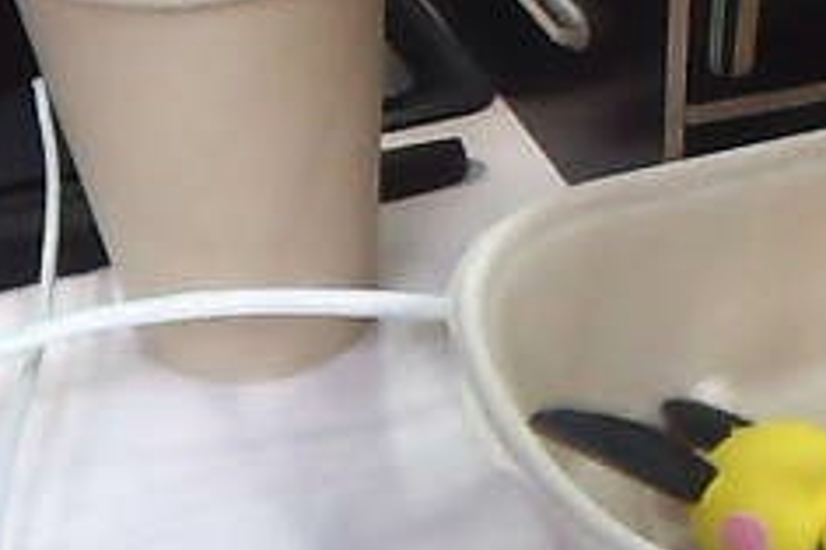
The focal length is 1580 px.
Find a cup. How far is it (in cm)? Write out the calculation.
Position in the image: (218, 99)
Endpoints: (40, 64), (379, 64)
Apparent size = 379 − 40 = 339 px
Actual size ≈ 6.1 cm
Depth = focal length × actual size / apparent size = 1580 × 6.1 / 339 = 28.4 cm
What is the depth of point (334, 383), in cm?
32.4
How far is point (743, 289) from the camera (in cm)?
31.3
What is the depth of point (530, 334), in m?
0.28
